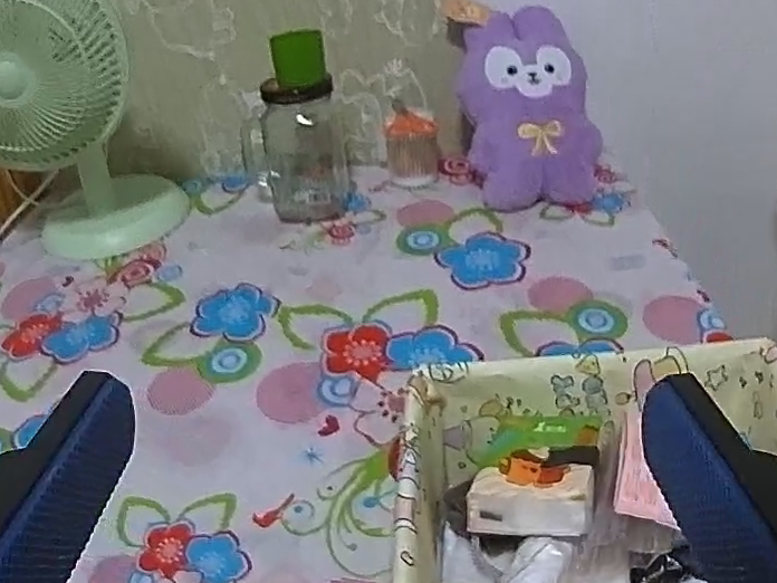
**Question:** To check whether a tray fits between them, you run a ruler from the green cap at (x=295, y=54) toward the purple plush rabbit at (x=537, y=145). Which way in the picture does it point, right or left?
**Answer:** Right

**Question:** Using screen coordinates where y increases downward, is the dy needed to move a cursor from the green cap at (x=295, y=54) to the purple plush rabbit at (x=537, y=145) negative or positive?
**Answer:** Positive

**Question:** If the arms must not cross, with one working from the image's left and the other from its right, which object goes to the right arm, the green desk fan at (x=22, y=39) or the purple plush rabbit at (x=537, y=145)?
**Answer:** The purple plush rabbit

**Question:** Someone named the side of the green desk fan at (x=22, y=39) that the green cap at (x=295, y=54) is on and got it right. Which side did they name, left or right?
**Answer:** Right

